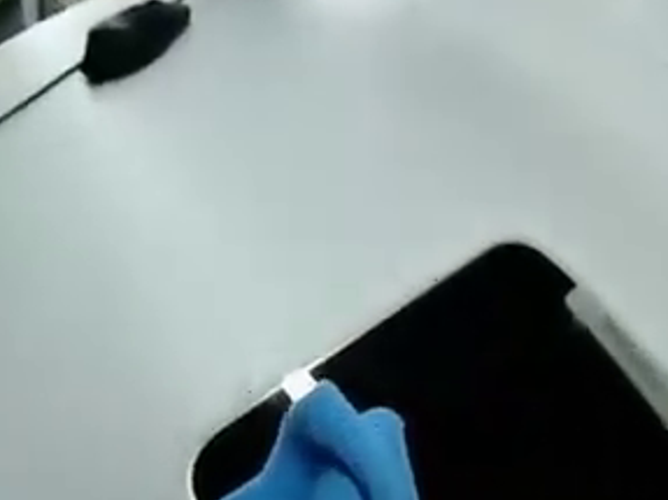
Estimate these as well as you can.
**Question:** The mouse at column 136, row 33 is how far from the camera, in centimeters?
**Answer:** 30.2 cm

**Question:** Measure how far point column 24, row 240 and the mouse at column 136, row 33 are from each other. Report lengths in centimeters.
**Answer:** 17.3 cm

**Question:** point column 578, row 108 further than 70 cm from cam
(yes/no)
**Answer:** no

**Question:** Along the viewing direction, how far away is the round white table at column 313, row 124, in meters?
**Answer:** 0.250 m

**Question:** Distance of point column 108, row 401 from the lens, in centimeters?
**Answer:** 15.5 cm

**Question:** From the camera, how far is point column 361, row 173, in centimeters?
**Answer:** 22.3 cm

